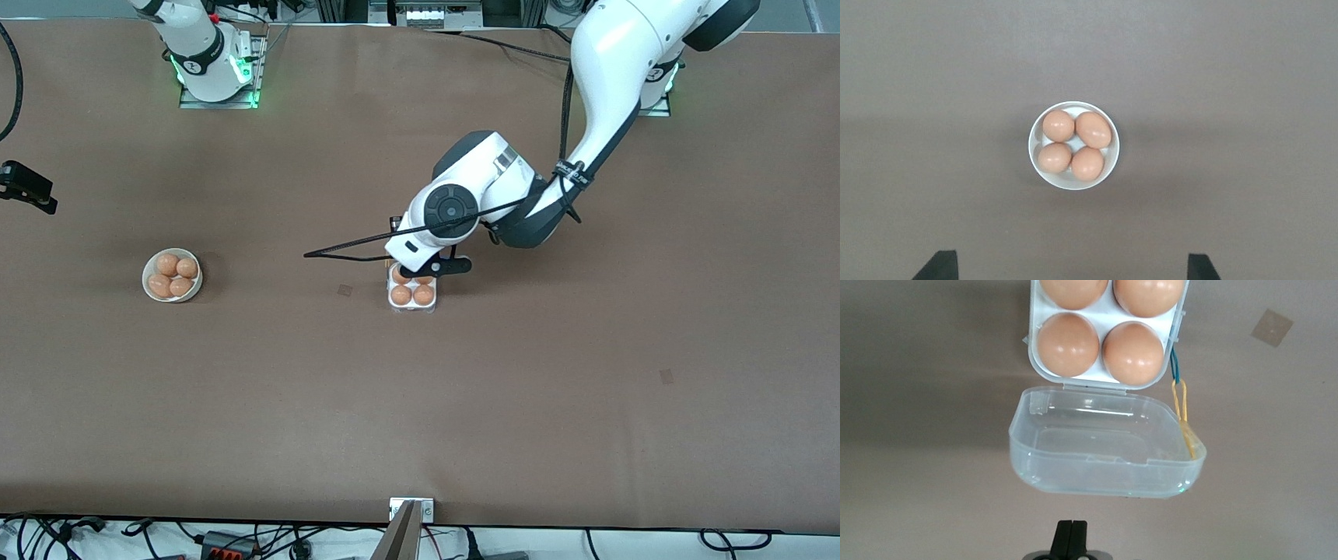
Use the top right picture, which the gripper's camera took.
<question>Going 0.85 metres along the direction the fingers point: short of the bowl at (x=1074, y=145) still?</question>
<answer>No</answer>
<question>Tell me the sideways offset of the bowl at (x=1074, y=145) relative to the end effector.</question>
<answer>My estimate is 2.4 centimetres left.</answer>
